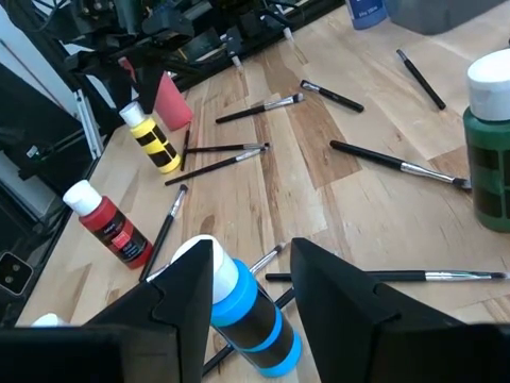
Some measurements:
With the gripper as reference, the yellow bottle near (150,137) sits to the left.
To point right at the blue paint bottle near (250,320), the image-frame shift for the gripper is down.
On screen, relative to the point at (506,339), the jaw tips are higher.
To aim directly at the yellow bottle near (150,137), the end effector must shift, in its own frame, down.
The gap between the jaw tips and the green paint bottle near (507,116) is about 0.14 metres.
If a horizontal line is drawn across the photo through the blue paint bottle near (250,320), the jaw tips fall above it.
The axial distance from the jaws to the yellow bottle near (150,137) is 0.35 metres.
